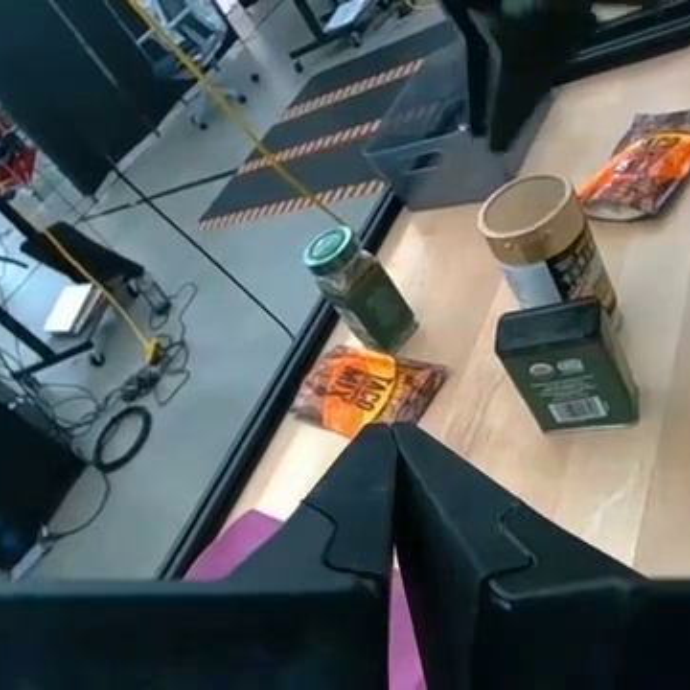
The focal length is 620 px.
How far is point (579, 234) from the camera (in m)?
0.37
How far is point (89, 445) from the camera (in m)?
2.62
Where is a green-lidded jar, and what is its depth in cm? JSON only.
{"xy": [361, 290], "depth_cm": 48.9}
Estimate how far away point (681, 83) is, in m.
0.56
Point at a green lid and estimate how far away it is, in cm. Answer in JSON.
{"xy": [330, 250], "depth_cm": 47.8}
